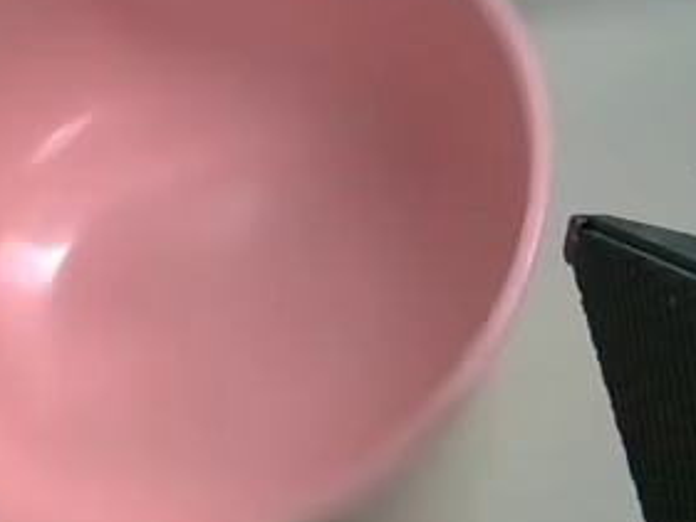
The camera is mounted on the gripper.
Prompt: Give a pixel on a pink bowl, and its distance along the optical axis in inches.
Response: column 196, row 213, 8.5 in

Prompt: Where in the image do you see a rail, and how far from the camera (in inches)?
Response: No rail in view, so I can't say.

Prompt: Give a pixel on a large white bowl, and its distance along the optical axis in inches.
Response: I'd need a view that shows the large white bowl, and this one doesn't.

